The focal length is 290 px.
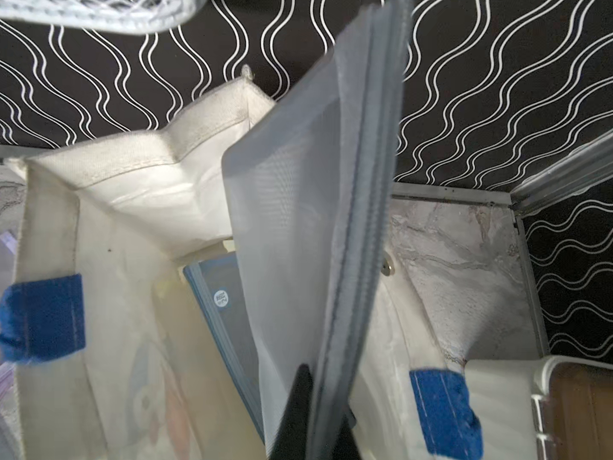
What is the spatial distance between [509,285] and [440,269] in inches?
4.16

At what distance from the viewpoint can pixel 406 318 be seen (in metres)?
0.173

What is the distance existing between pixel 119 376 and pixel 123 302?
45 mm

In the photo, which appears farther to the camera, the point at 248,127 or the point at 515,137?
the point at 515,137

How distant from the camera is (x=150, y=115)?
0.356 m

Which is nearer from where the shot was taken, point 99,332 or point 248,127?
point 99,332

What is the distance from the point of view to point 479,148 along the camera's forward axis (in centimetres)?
36.8

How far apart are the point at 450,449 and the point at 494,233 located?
368mm

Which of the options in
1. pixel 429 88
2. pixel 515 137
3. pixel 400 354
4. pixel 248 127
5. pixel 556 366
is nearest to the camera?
pixel 400 354

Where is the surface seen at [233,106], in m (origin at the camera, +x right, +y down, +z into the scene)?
(-0.049, -0.079, 0.196)

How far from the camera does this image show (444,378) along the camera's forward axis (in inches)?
5.79

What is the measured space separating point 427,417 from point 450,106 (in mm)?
287

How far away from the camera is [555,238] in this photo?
42.0 centimetres

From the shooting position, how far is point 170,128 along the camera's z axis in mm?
178

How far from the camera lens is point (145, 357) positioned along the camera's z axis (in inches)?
8.11

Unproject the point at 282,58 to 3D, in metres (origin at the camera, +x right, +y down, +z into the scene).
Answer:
(-0.023, -0.156, 0.275)

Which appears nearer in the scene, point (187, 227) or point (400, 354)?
point (400, 354)

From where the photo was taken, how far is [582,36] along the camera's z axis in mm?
226

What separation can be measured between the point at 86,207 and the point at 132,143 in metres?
0.048

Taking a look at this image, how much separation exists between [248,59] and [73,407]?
276 millimetres

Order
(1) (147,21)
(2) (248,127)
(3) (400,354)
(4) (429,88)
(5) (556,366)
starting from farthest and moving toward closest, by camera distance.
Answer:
(4) (429,88)
(5) (556,366)
(2) (248,127)
(3) (400,354)
(1) (147,21)

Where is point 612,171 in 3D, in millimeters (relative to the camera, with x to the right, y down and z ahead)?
(386, -69, 343)

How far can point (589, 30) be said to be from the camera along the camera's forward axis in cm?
22.2
